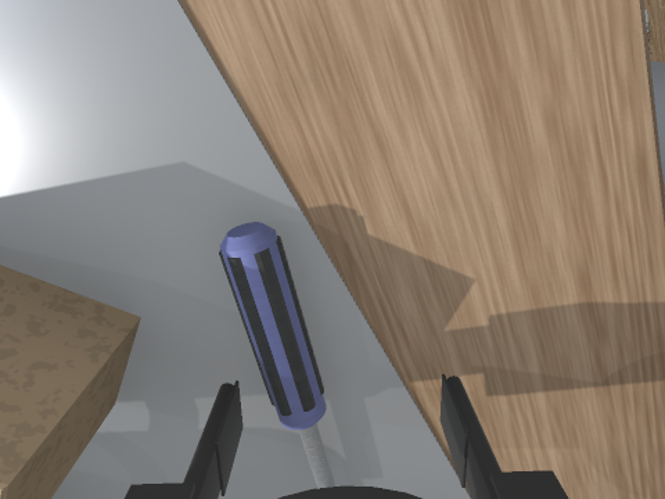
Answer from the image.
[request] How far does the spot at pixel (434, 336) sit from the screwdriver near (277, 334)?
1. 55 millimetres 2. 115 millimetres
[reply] 1
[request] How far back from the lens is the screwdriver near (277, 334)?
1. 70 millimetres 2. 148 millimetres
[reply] 2
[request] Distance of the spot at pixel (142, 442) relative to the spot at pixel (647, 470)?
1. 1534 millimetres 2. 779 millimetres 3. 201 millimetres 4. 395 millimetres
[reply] 3
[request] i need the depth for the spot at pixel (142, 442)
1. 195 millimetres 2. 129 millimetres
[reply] 1
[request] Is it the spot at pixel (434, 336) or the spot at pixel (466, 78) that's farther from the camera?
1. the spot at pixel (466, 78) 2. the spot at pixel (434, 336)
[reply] 2
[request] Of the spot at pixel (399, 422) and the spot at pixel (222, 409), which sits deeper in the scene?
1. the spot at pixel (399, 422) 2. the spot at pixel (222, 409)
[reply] 1
